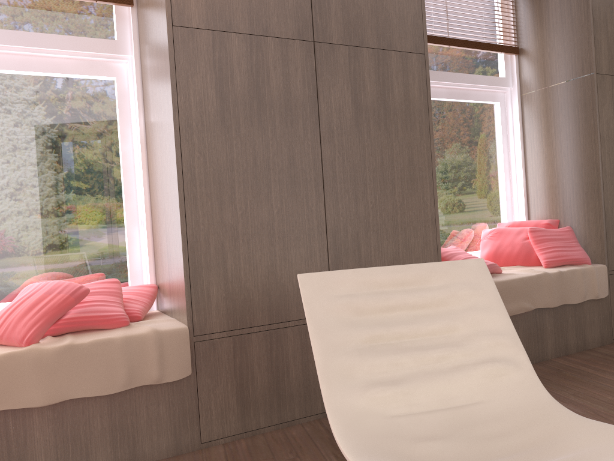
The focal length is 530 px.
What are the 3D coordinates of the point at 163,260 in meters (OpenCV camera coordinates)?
(-0.70, 0.14, 2.58)

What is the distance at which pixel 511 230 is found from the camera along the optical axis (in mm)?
3800

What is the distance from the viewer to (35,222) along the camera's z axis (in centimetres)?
263

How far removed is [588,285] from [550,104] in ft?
4.35

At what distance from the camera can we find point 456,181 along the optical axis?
3.90m

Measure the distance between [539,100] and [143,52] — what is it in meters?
2.82

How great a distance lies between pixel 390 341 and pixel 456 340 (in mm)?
223

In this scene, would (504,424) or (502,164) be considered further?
(502,164)

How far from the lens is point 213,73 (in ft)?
7.62

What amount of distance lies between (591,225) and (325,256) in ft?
6.98

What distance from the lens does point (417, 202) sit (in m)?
2.82

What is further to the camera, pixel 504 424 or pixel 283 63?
pixel 283 63

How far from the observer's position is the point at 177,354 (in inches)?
86.7

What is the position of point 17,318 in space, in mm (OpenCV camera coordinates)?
(-1131, 343, 2078)

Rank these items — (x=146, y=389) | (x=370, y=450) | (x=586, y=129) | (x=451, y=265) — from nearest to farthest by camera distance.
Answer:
(x=370, y=450)
(x=451, y=265)
(x=146, y=389)
(x=586, y=129)

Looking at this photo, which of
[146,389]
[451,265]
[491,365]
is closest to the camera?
[491,365]

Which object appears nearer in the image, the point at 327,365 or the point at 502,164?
the point at 327,365

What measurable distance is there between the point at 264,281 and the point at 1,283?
1287 mm

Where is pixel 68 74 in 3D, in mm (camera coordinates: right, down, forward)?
(-1214, -793, 2708)

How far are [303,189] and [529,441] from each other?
1451 millimetres

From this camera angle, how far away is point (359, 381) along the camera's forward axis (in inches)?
62.8

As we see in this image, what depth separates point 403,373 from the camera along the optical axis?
165cm

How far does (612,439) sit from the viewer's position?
1308 mm
